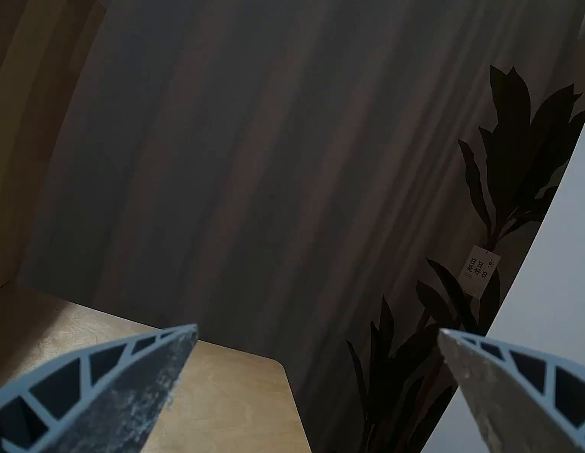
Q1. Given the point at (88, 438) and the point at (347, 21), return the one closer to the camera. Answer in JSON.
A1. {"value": "point at (88, 438)"}

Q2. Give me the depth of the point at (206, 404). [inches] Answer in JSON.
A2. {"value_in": 17.0}

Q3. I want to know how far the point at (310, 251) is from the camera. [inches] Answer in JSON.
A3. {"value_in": 45.3}

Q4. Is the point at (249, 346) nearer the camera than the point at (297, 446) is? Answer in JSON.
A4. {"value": false}

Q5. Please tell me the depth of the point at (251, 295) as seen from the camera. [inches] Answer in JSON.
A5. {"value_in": 44.8}

